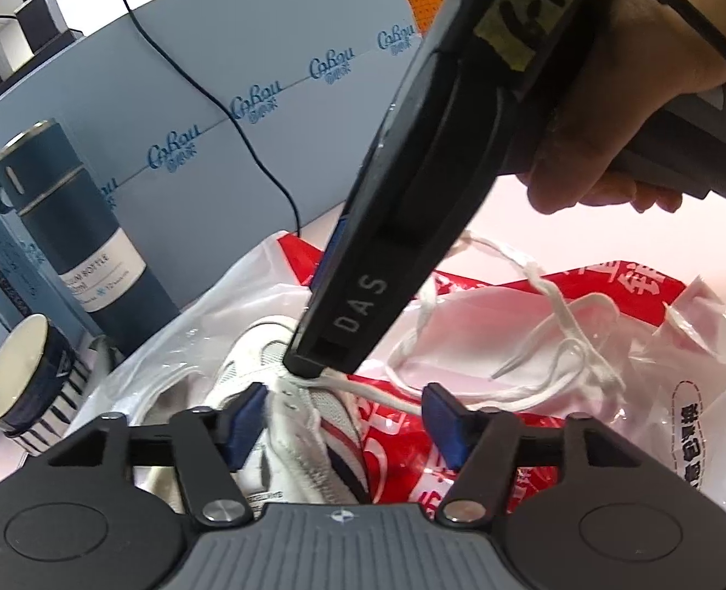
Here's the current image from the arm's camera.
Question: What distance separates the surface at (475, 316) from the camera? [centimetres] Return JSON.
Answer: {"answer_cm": 22.8}

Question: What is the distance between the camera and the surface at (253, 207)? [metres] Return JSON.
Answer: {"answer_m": 0.390}

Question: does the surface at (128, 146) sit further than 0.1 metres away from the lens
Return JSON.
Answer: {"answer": true}

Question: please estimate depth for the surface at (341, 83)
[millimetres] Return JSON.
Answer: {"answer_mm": 383}

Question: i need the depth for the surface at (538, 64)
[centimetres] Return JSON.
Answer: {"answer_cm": 7.0}

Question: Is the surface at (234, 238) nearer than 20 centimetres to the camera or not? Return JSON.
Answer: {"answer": false}

